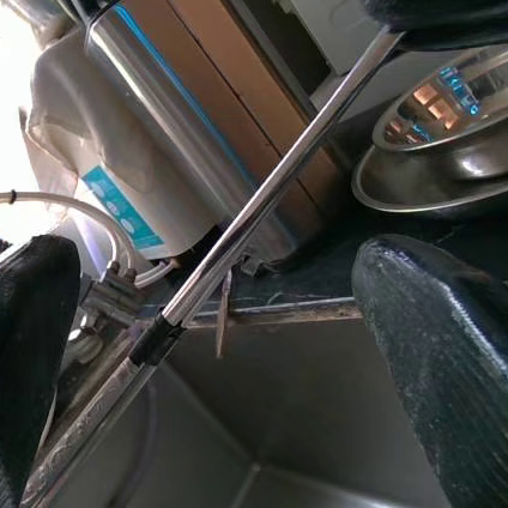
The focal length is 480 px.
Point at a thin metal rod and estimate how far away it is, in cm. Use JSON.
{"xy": [224, 259], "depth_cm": 12.2}
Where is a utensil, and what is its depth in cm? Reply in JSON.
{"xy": [501, 82], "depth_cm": 32.1}
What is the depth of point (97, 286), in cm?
36.2
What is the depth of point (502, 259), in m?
0.237
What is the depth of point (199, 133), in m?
0.352
